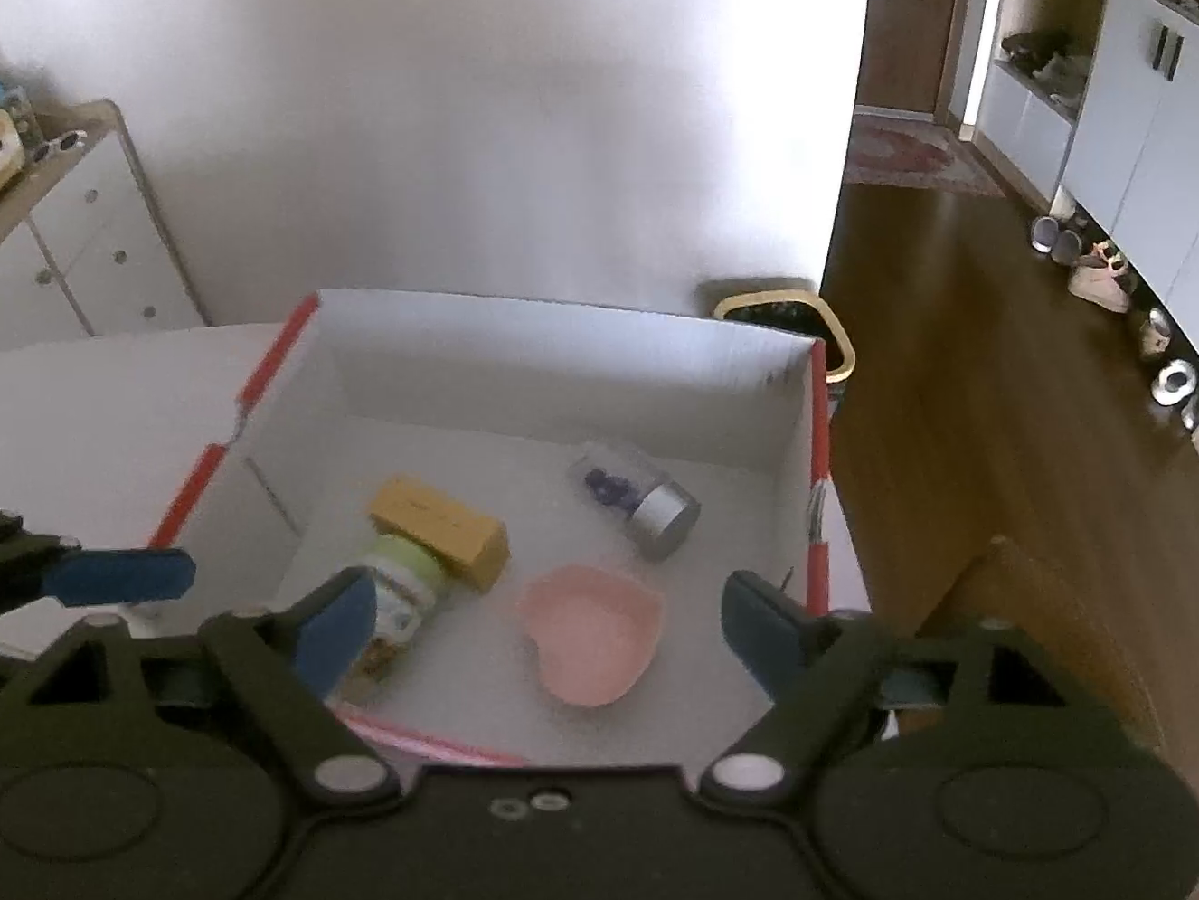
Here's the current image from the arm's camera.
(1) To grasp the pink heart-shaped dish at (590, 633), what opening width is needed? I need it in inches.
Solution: About 2.6 inches across.
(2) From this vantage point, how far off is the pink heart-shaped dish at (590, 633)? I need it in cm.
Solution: It's about 30.8 centimetres away.
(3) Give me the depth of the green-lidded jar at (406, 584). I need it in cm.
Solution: About 30.7 centimetres.
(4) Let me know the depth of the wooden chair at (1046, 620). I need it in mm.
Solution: Roughly 290 millimetres from the viewpoint.
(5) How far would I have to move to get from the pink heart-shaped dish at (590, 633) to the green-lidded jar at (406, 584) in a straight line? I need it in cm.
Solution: About 8.9 centimetres, straight-line.
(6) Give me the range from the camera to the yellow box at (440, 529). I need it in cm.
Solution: Its depth is about 33.7 centimetres.
